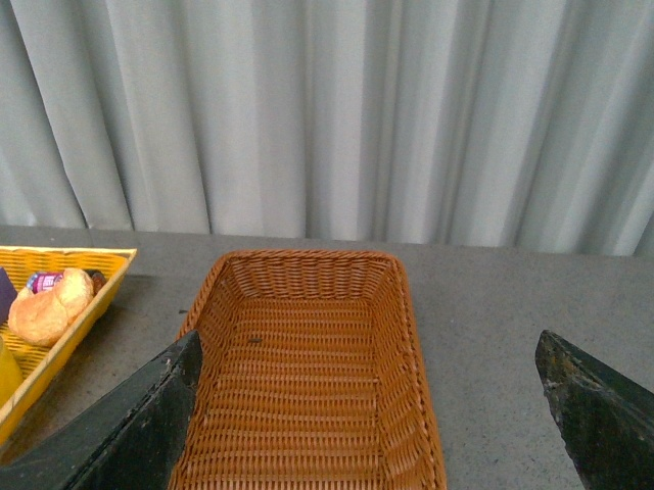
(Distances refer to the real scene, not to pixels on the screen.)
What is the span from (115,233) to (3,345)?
36.9 centimetres

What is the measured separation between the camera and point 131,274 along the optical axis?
628 millimetres

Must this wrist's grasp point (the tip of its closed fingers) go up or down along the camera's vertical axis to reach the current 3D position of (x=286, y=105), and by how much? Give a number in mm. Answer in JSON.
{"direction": "up", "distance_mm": 242}

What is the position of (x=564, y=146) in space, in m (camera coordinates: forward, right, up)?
(0.635, 0.373, 0.163)

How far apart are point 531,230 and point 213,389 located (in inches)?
23.49

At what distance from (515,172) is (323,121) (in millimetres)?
312

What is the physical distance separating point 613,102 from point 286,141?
47.5cm

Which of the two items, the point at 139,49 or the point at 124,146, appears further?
the point at 124,146

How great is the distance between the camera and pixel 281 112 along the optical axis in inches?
24.42

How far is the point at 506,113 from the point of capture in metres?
0.599

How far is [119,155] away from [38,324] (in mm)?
331

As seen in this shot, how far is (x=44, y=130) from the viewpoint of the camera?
2.108ft

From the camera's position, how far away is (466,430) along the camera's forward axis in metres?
0.392

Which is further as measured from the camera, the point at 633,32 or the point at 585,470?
the point at 633,32

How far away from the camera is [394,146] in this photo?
0.672m

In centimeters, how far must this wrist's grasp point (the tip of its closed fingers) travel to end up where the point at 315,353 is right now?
37.6

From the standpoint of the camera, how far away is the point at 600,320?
53.8 cm

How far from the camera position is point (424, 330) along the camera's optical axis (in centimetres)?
51.8

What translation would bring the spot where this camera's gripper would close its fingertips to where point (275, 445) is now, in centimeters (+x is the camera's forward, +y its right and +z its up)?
(26.4, -5.5, -15.4)

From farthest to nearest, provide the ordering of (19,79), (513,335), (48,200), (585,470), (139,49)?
(48,200), (19,79), (139,49), (513,335), (585,470)

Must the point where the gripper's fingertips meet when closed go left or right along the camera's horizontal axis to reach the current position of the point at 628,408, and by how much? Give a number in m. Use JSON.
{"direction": "right", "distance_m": 0.046}

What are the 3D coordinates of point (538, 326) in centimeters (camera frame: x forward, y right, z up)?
(52.7, 27.4, -10.0)

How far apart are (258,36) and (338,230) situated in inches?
13.26

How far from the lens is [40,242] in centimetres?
71.2

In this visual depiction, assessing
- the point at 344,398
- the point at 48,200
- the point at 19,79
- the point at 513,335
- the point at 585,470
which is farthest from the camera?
the point at 48,200

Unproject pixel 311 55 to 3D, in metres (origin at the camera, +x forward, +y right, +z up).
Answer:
(0.598, -0.024, 0.287)

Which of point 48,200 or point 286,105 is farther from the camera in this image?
point 48,200
